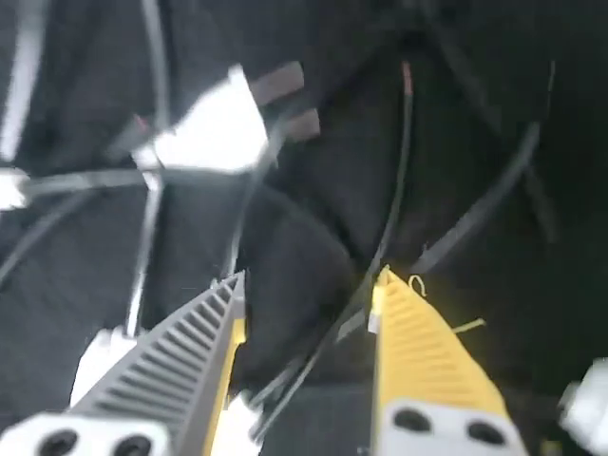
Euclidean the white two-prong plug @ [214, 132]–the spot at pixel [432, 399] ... 0.090 m
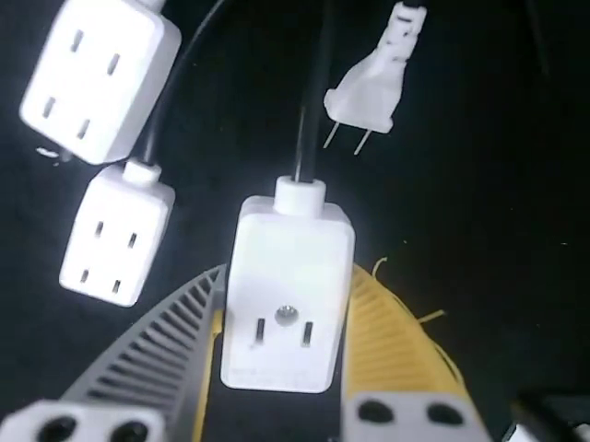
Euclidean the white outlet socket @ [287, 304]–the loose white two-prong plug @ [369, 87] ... 0.072 m
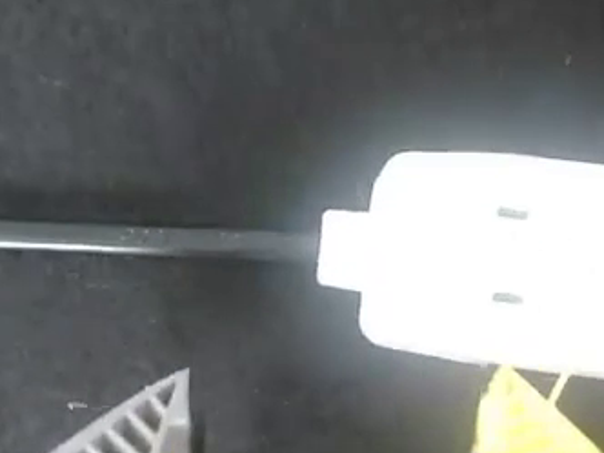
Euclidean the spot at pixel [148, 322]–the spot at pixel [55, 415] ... 0.024 m
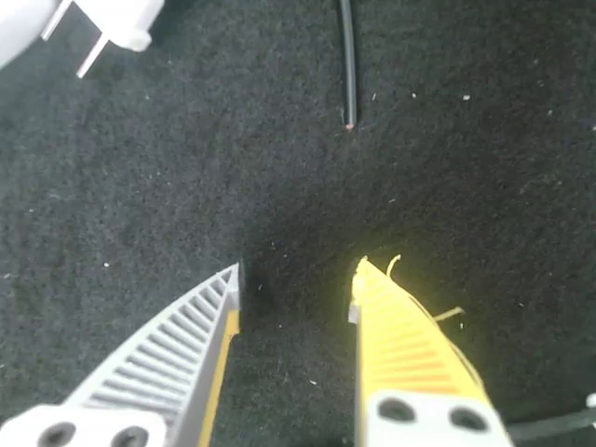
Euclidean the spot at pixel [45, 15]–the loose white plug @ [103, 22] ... 0.017 m
